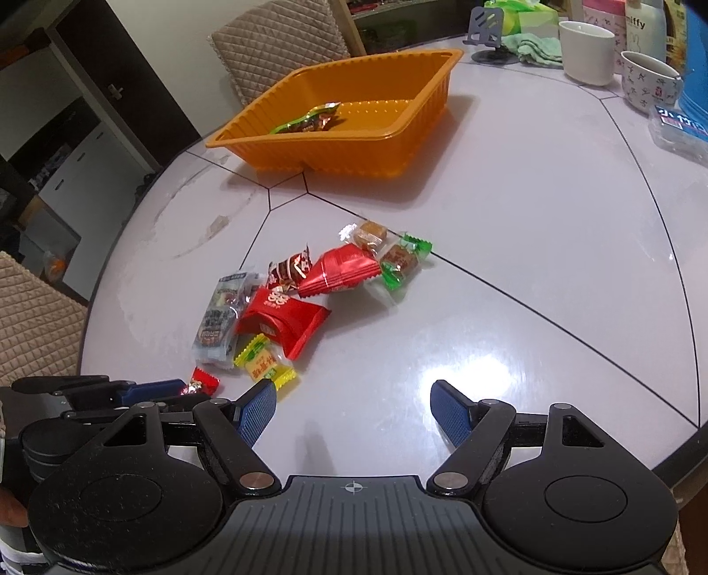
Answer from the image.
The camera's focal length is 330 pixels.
Input: Does the orange tray near (392, 96) need to move down or up in the image so that it reaches the red snack packet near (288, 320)?
Output: down
Input: From what you can see on screen, is the orange tray near (392, 96) up or down from the red candy wrapper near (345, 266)?
Output: up
Input: Hey, can you tell me whether the orange tray near (392, 96) is closer to the camera or farther from it than the red candy wrapper?
Output: farther
Input: would the orange tray near (392, 96) travel farther from the camera or closer to it on its way to the red snack packet?
Output: closer
